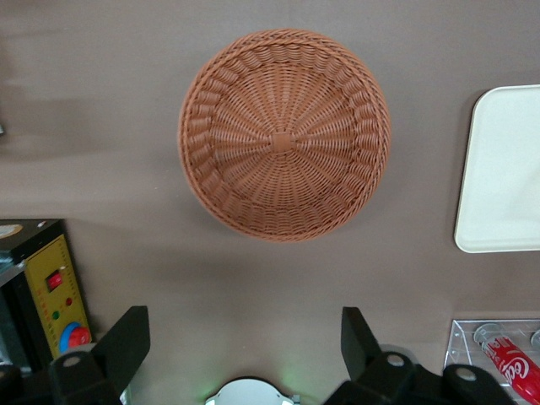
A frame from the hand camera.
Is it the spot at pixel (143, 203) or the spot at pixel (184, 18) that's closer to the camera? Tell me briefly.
The spot at pixel (184, 18) is in front.
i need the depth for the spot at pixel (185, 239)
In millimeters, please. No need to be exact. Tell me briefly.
Roughly 571 millimetres from the viewpoint.
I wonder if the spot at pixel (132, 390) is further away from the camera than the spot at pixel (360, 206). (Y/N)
Y.
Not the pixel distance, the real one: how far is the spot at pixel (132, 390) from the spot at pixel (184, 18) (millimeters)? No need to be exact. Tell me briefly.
Roughly 732 millimetres.
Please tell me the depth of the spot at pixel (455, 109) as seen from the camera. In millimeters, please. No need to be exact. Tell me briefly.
Its depth is about 481 millimetres.
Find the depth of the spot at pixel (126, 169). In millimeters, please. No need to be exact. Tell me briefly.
Roughly 528 millimetres from the viewpoint.
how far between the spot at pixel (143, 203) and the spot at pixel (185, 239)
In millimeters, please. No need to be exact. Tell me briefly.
It comes to 92 millimetres.
